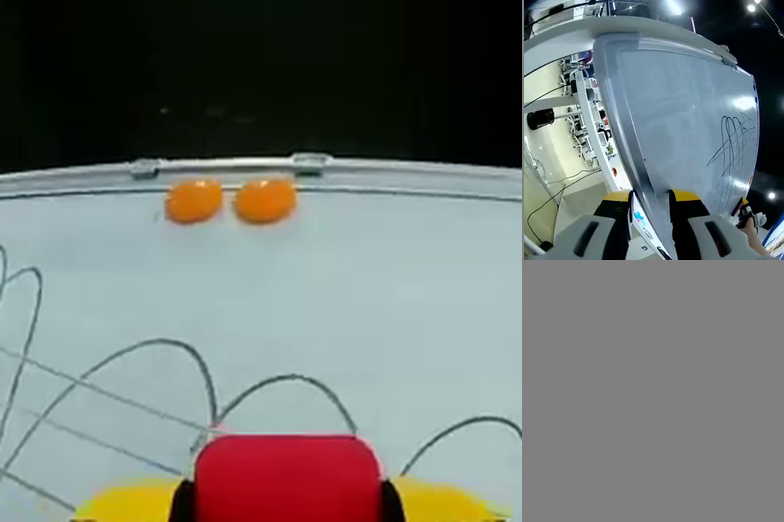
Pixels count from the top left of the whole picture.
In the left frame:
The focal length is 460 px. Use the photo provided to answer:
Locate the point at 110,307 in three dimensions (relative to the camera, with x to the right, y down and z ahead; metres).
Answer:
(-0.062, 0.018, 0.182)

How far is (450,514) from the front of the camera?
8.1 cm

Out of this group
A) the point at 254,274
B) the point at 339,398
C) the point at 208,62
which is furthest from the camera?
the point at 208,62

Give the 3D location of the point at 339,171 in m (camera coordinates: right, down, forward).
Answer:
(0.038, -0.044, 0.220)

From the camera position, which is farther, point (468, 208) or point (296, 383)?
point (468, 208)

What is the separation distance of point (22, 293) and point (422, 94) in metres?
1.530

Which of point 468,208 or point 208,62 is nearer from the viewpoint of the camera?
point 468,208

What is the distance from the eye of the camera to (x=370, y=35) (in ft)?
4.329

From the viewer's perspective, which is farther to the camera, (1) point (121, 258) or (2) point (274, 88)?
(2) point (274, 88)

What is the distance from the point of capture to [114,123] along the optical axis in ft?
5.576

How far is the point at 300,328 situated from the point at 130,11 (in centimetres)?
155.6

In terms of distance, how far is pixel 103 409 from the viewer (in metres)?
0.149

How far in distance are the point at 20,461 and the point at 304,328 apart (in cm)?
11.5

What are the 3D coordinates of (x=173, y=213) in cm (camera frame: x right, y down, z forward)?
(-4.1, -2.3, 21.6)

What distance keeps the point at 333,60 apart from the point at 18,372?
146.2 centimetres

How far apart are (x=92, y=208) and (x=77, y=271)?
0.146 feet

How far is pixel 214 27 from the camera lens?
54.23 inches

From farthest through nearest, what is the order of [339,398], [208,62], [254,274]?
[208,62], [254,274], [339,398]

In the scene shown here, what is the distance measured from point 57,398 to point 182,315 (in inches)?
2.29

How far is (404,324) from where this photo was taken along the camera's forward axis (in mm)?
158

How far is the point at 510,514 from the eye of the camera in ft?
0.347

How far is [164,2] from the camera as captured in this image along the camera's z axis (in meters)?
1.334

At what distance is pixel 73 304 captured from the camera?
184 millimetres
